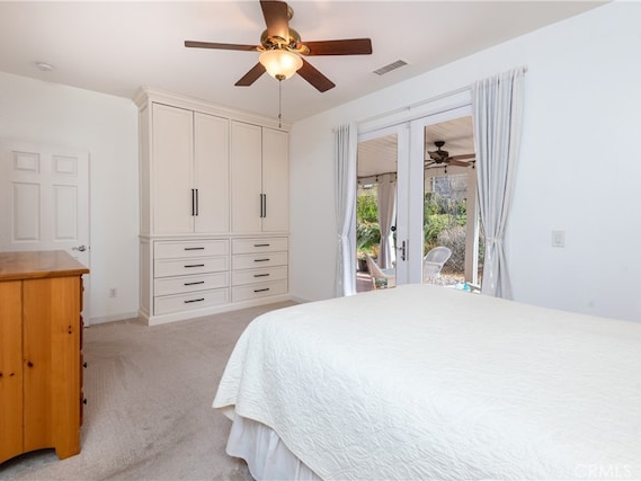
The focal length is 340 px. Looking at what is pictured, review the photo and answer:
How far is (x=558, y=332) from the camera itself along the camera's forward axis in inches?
54.4

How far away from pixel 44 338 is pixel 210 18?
89.9 inches

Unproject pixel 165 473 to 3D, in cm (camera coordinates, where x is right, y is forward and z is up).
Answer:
(-73, 160, -110)

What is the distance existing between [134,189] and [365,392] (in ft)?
13.2

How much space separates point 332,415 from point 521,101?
2.79 m

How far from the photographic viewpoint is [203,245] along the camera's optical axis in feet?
14.0

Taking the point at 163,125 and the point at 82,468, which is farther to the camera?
the point at 163,125

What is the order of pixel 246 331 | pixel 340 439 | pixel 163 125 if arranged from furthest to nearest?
pixel 163 125 > pixel 246 331 > pixel 340 439

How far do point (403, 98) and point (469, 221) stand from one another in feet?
4.77

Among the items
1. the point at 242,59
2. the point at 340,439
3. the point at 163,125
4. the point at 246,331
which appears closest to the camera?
the point at 340,439

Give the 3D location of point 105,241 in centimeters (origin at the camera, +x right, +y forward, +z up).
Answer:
(-249, 391, -1)

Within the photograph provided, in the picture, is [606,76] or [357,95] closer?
[606,76]

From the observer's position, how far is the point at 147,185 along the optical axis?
12.8ft

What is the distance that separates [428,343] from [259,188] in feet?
12.9

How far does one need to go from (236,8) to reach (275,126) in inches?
103

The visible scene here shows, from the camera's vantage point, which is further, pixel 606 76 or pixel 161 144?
pixel 161 144

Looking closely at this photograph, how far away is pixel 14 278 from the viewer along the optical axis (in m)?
1.52

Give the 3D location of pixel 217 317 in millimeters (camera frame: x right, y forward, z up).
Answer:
(-1274, 4235, -948)

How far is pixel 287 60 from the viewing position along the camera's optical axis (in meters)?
2.20

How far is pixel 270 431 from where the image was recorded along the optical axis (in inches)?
55.9

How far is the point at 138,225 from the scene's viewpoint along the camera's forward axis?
414 centimetres

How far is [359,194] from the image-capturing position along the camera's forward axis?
4.15m

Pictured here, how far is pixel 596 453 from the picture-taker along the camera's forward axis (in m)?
0.67
